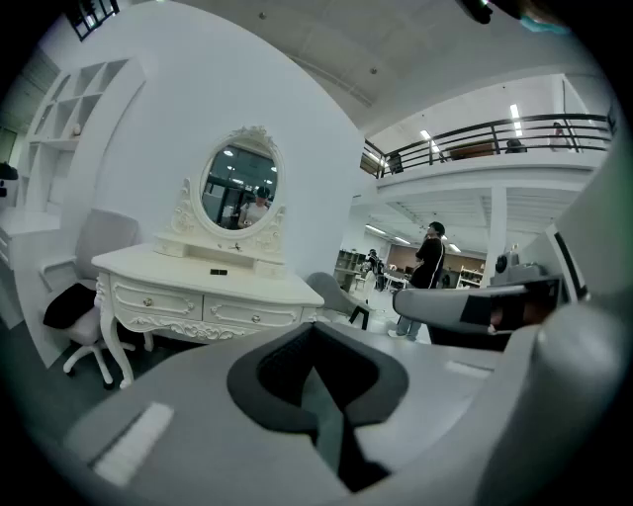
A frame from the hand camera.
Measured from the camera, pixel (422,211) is 3.4m away.
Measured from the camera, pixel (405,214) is 3.7m away.
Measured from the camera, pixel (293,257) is 1.0m away.
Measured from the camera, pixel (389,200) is 3.3m away.
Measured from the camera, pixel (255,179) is 0.8m away.
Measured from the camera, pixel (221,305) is 0.5m away.
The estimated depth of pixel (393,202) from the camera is 3.5m.
